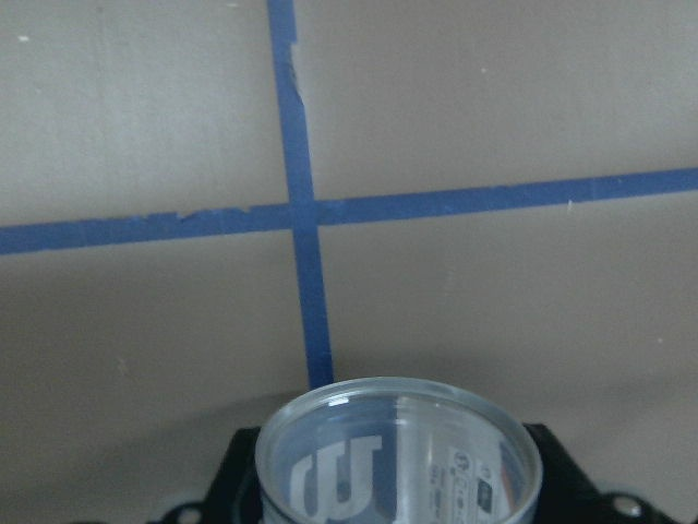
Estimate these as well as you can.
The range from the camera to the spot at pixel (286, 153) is 7.5 in.
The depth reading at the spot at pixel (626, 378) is 8.5 in.
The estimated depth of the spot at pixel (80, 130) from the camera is 7.1 in.
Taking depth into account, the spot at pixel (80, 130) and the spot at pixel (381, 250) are 4.6 in apart.
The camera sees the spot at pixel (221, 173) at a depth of 7.4 in.
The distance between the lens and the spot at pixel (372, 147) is 7.7 in.
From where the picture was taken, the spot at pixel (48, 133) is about 7.0 in away.
